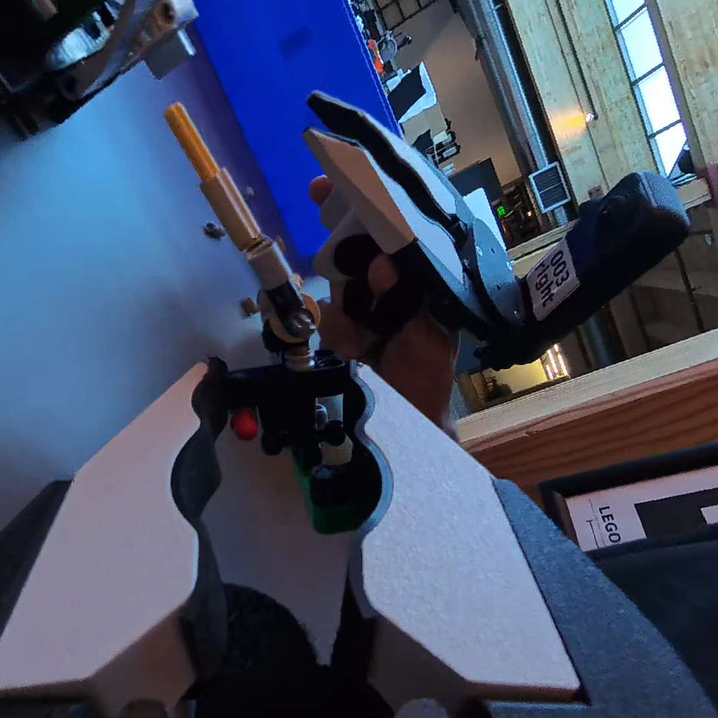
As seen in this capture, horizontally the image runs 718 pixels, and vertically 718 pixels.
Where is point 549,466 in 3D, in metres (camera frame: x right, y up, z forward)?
(0.279, -0.168, 0.825)

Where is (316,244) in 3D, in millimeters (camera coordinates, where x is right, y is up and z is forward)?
(-37, 88, 440)

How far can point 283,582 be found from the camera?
218 millimetres

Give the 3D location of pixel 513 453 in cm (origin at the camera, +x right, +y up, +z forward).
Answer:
(22.8, -15.0, 82.9)

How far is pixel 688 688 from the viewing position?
64 millimetres

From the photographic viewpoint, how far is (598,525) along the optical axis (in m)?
0.631

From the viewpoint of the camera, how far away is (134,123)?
0.259 meters

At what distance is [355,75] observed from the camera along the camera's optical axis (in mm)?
398

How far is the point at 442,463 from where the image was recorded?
0.101 m

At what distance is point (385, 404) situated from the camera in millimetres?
118

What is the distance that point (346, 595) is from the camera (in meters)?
0.074

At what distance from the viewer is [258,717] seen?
9.3 cm

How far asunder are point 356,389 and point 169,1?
0.438 ft
